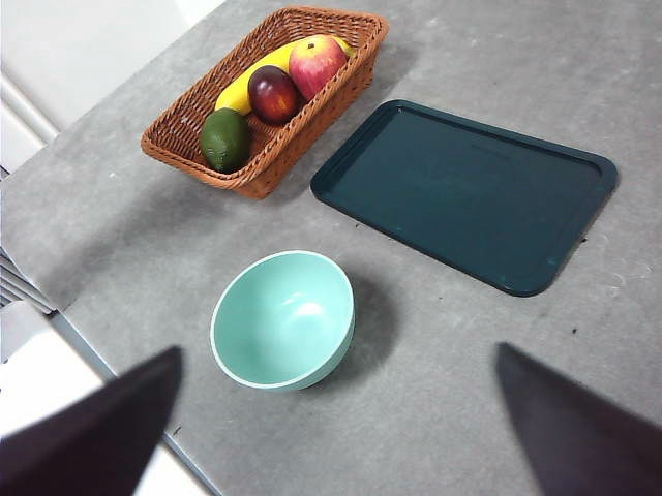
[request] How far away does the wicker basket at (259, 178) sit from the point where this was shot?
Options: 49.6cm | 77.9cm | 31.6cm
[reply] 49.6cm
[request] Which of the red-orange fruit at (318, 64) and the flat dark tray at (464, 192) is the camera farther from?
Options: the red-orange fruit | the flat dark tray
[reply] the red-orange fruit
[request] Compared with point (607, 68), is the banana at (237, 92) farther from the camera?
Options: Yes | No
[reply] Yes
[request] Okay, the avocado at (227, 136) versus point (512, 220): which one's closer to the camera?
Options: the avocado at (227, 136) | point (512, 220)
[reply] point (512, 220)
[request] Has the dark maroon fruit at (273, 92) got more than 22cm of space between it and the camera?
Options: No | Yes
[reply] Yes
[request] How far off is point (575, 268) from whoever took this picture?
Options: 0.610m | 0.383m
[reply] 0.383m
